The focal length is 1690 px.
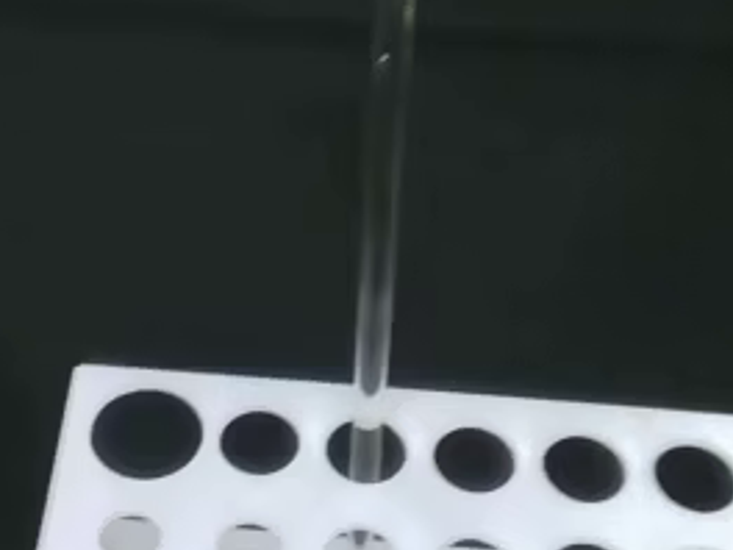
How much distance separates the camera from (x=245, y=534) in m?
0.442

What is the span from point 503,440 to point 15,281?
0.215 metres

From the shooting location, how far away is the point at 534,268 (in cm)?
61.6

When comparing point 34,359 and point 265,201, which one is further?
point 265,201

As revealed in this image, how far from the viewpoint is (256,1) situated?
0.701 metres

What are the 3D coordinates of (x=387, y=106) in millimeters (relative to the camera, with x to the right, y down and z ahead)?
(5, -38, 382)

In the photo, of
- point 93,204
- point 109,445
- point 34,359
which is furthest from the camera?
point 93,204

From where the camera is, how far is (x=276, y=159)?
64.3cm

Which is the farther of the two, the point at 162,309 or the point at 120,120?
the point at 120,120

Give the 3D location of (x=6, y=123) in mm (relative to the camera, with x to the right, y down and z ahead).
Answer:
(-139, -59, 648)

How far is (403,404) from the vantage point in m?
0.468

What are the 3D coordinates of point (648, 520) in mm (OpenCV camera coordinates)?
(71, 62, 447)

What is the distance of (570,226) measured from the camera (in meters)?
0.630

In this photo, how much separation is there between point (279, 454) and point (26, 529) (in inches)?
4.47

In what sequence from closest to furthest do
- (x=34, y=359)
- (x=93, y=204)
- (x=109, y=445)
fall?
(x=109, y=445), (x=34, y=359), (x=93, y=204)

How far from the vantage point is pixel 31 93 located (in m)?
0.659

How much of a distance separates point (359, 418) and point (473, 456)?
0.033 m

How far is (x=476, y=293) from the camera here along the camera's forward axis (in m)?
0.607

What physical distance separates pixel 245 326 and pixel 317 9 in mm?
169

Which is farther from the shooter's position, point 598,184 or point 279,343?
point 598,184

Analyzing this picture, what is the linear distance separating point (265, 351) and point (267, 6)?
0.588 feet

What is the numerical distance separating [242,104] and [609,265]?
155mm

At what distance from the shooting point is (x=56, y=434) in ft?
1.832
